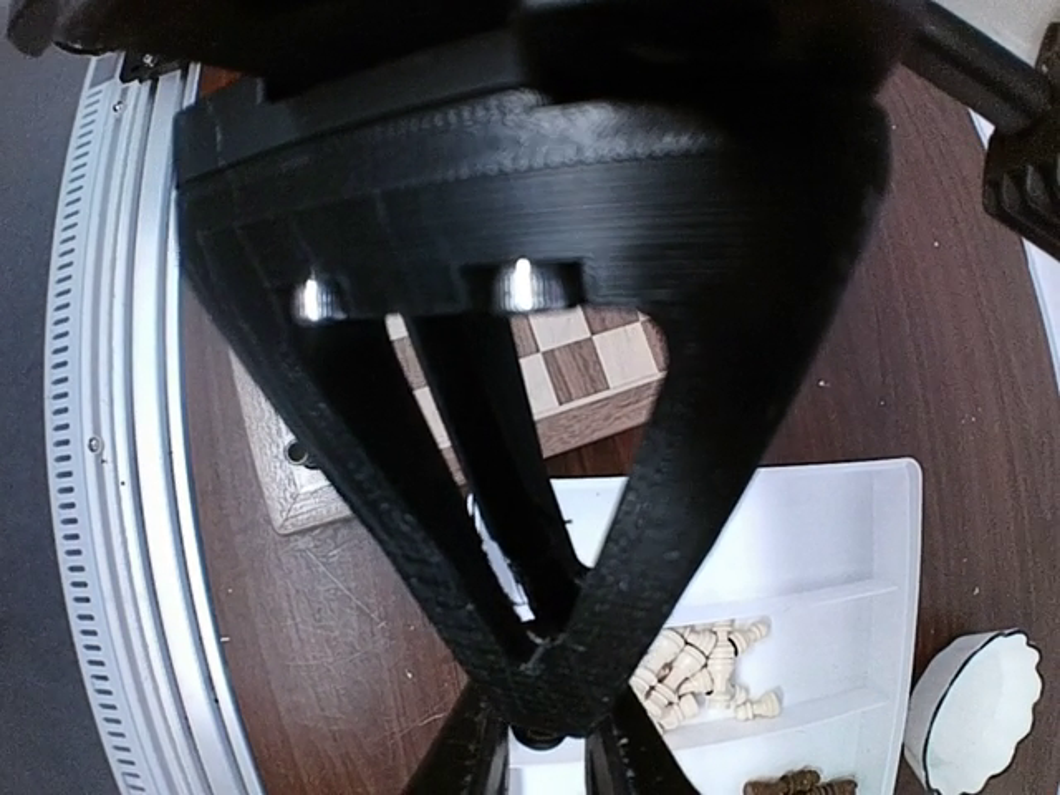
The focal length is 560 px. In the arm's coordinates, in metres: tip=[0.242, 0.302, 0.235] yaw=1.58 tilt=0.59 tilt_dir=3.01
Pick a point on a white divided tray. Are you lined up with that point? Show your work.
White divided tray: pixel (815, 554)
Spot straight below the gripper: (547, 694)
Offset right in the picture ≈ 0.194 m
Offset up in the picture ≈ -0.011 m, after correcting for the viewing angle (in raw pixels, the point is above the landing spot)
Picture right, in the arm's axes = (cos(yaw), sin(yaw)) = (cos(1.58), sin(1.58)) = (-0.009, 1.000)
Picture up, in the arm's axes = (-sin(yaw), cos(yaw)) = (-1.000, -0.009)
Move = offset right × picture right + offset up × picture up = 0.194 × (-0.009, 1.000) + (-0.011) × (-1.000, -0.009) = (0.009, 0.194) m
Goal = tip + move = (0.242, 0.302) + (0.009, 0.194) = (0.251, 0.496) m
Length of the move = √(0.009² + 0.194²) = 0.194 m
Lined up (within 0.02 m)? 0.194 ≥ 0.02, so no
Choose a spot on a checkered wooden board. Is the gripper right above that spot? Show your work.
Checkered wooden board: pixel (593, 363)
Spot straight below the gripper: (547, 694)
Offset right in the picture ≈ 0.046 m
Offset up in the picture ≈ 0.107 m
Picture right, in the arm's axes = (cos(yaw), sin(yaw)) = (cos(1.58), sin(1.58)) = (-0.009, 1.000)
Picture up, in the arm's axes = (-sin(yaw), cos(yaw)) = (-1.000, -0.009)
Move = offset right × picture right + offset up × picture up = 0.046 × (-0.009, 1.000) + 0.107 × (-1.000, -0.009) = (-0.107, 0.045) m
Goal = tip + move = (0.242, 0.302) + (-0.107, 0.045) = (0.135, 0.347) m
Length of the move = √((-0.107)² + 0.045²) = 0.116 m
Lined up (within 0.02 m)? 0.116 ≥ 0.02, so no
